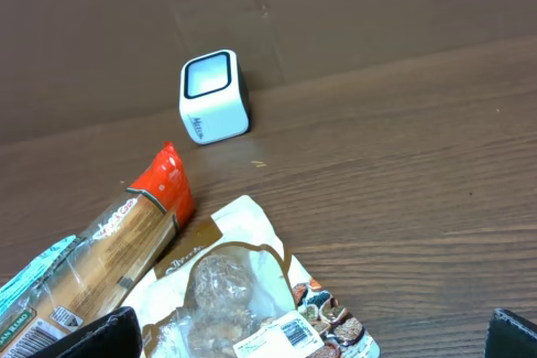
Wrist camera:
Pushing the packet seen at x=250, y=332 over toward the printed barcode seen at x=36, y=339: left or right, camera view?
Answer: left
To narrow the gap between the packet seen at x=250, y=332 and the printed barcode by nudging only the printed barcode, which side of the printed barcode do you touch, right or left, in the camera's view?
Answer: left
